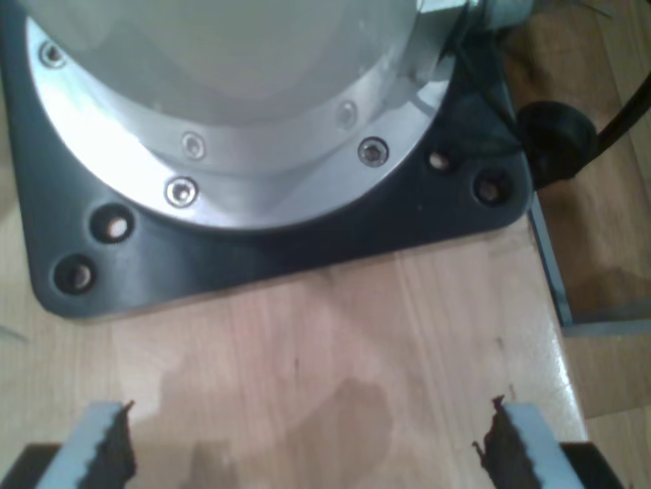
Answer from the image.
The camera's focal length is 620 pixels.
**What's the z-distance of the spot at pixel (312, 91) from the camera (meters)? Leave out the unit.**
0.101

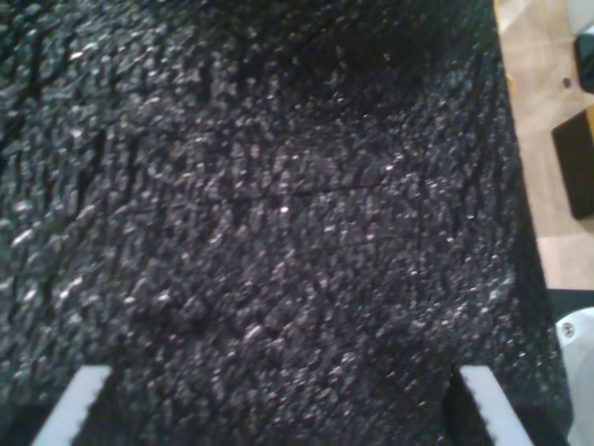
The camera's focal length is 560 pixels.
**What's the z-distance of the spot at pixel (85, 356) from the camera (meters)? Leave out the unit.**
0.205

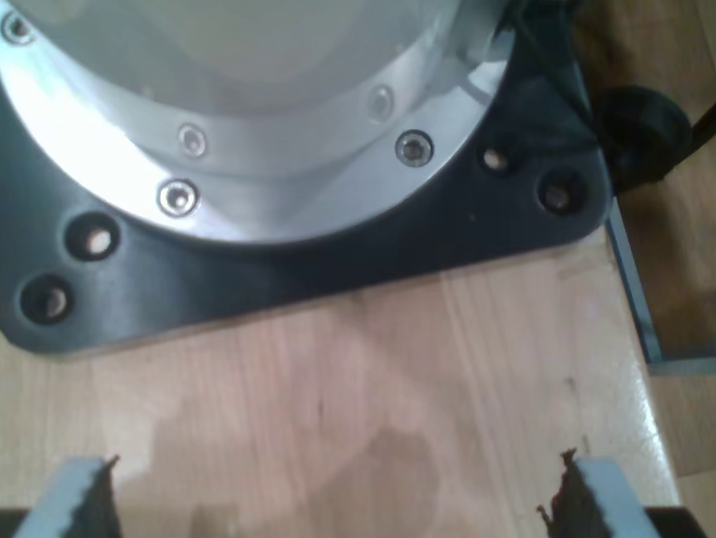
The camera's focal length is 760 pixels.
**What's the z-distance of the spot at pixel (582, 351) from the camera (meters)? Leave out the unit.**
0.191

